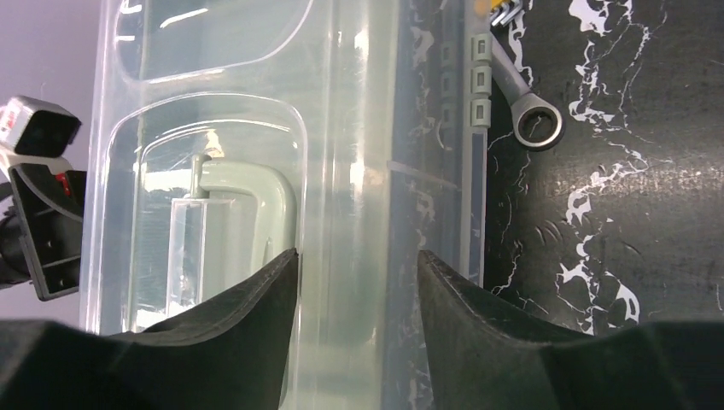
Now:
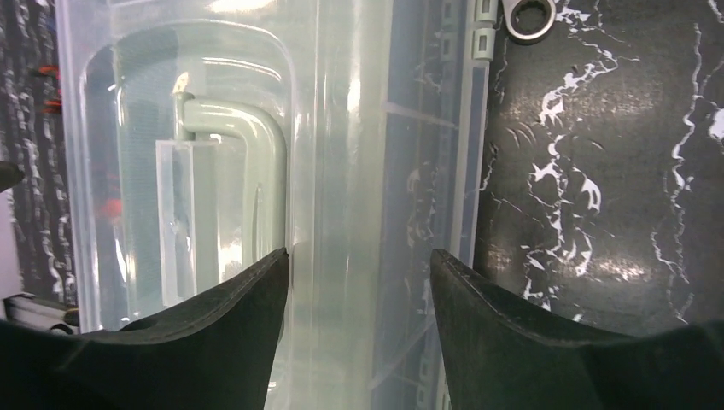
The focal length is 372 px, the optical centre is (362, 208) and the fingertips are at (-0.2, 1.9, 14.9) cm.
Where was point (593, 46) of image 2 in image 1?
[620, 146]
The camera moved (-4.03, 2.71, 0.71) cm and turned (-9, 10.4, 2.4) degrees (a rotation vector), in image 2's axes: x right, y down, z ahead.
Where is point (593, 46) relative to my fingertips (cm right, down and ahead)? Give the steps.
In image 1: (620, 146)
Lens distortion: small
With the camera's turn undone = (620, 146) rotated by (9, -10.4, -2.4) degrees = (534, 84)
Parallax in x = 534 − 593 = -59 px
Pixels from centre = 534 − 362 = 172 px
Depth = (focal length × move right − pixels from centre × move ahead) ÷ parallax = (372 × (-4.03) − 172 × 0.71) ÷ (-59) = (-1499.16 − 122.12) ÷ (-59) = -1621.28 ÷ (-59) = 27.5 cm
Right of the camera ≈ 17.4 cm
Down from the camera ≈ -12.2 cm
Offset = (right, down, depth) − fingertips = (17.4, -12.2, 27.5) − (-0.2, 1.9, 14.9) = (17.6, -14.1, 12.6) cm
Between the fingers? no
